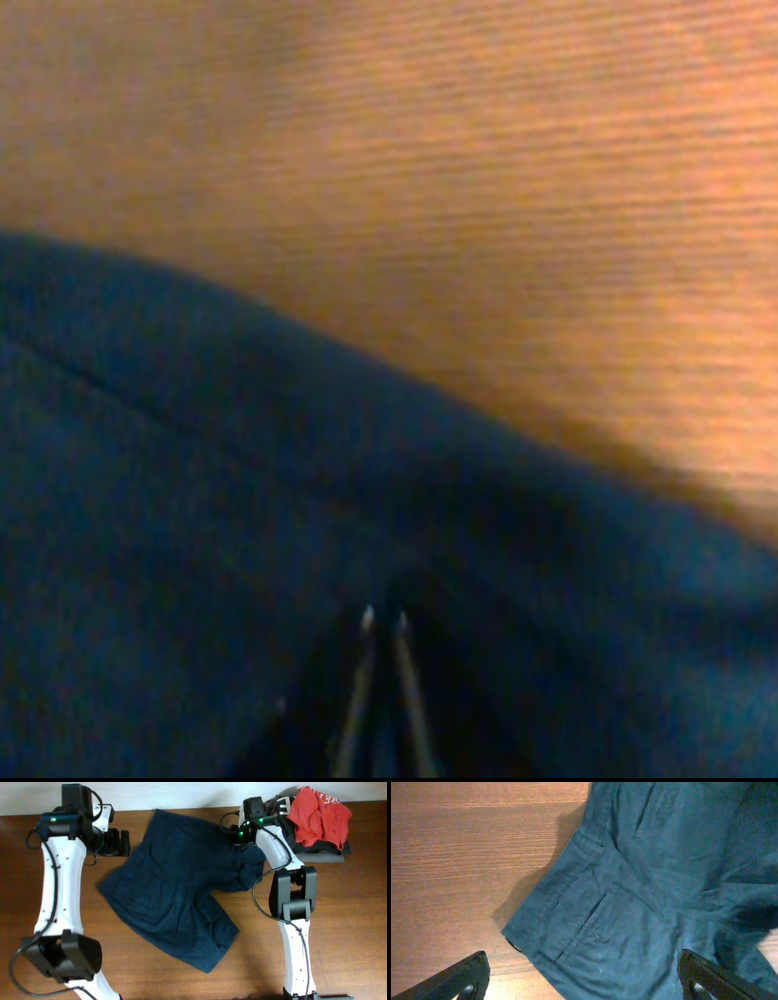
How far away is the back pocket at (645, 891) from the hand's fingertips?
26.0 cm.
